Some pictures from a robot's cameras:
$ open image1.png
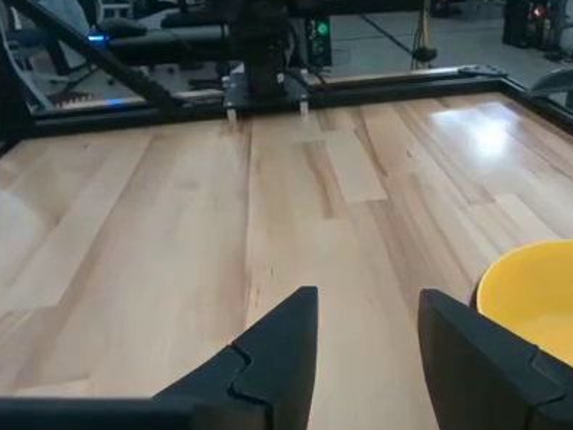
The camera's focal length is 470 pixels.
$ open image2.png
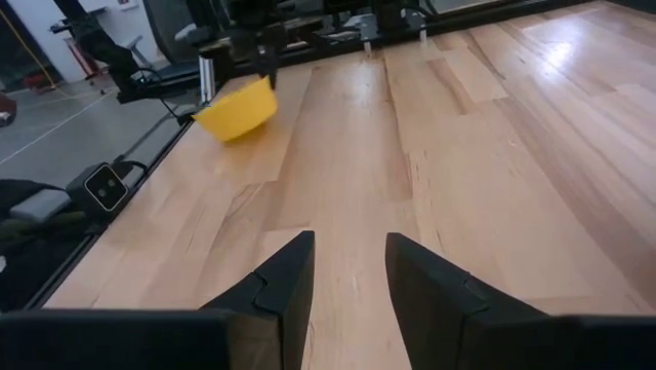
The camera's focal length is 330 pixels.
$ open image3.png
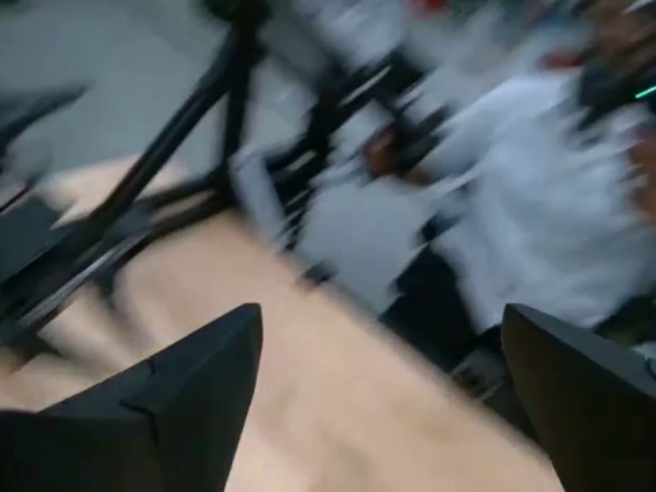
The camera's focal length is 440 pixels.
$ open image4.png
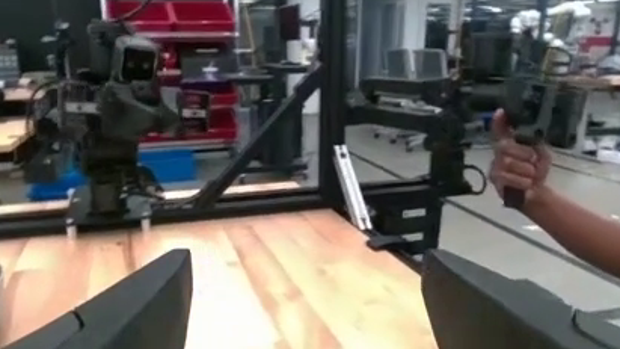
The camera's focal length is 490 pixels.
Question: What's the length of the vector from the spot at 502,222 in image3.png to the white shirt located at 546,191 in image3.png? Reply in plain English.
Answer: Around 11.7 cm, point to point.

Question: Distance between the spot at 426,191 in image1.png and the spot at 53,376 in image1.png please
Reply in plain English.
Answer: ~34.6 cm

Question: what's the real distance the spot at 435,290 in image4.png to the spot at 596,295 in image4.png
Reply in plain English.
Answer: ~286.8 cm

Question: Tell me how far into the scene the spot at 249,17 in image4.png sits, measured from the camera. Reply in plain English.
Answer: Around 515.3 cm.

